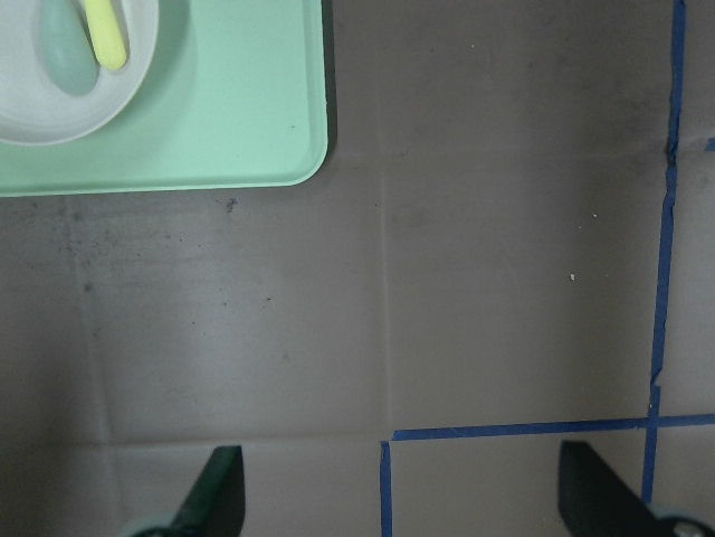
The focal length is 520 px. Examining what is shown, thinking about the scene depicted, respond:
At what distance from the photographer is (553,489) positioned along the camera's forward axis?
1.568 feet

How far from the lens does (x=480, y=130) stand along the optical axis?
40.8cm

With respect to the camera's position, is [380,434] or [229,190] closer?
[229,190]

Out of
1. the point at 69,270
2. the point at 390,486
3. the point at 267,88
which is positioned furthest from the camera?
the point at 390,486

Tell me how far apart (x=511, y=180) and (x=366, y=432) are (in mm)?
249

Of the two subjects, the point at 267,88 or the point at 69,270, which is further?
the point at 69,270

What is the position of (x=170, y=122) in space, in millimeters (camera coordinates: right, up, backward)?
(-146, 114, -401)

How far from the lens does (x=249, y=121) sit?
403mm

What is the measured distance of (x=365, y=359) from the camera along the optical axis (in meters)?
0.45

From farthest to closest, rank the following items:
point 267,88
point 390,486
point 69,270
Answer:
point 390,486 → point 69,270 → point 267,88

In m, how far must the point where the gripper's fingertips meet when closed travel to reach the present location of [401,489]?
0.35

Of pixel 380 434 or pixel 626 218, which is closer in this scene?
pixel 626 218

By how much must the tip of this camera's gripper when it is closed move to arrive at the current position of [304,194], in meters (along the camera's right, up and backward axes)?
(-0.056, 0.119, -0.255)

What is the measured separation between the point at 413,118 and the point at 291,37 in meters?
0.11

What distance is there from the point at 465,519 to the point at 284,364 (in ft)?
0.74

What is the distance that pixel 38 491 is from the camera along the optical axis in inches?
18.31

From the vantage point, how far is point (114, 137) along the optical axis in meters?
0.40

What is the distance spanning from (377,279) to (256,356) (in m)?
0.12

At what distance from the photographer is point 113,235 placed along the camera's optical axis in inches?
16.49

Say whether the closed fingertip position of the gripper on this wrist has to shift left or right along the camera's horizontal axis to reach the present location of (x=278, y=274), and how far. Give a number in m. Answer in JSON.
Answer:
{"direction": "left", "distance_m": 0.079}

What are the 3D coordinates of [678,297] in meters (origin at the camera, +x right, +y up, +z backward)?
(0.273, -0.023, -0.441)

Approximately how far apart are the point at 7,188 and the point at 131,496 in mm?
285

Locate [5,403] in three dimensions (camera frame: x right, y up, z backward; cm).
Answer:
(-30.7, -11.5, -44.7)

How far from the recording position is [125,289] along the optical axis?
0.43 m

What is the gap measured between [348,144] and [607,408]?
1.064 ft

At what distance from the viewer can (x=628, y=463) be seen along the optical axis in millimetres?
474

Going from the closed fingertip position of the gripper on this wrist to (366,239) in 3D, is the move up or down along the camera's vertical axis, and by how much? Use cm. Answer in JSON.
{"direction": "up", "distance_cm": 8.3}
